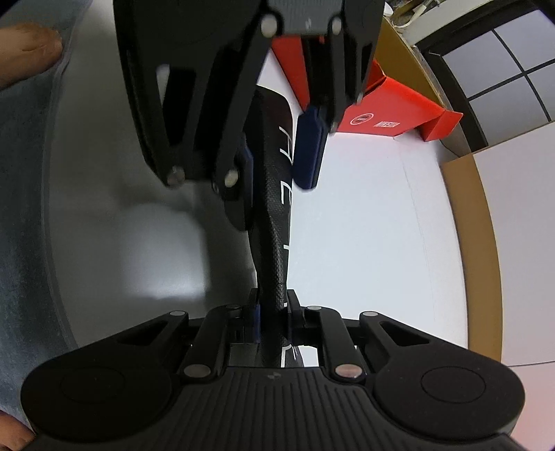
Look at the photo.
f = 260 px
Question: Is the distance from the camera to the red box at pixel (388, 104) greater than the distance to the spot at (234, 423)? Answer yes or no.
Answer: Yes.

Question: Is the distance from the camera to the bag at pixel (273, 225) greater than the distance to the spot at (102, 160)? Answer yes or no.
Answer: No.

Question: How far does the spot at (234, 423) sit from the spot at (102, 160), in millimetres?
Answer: 160 millimetres.

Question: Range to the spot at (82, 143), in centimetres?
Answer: 12.5 centimetres.

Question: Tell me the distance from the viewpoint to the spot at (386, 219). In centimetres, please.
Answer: 28.3 centimetres.

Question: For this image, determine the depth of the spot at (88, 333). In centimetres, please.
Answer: 10.9 centimetres.

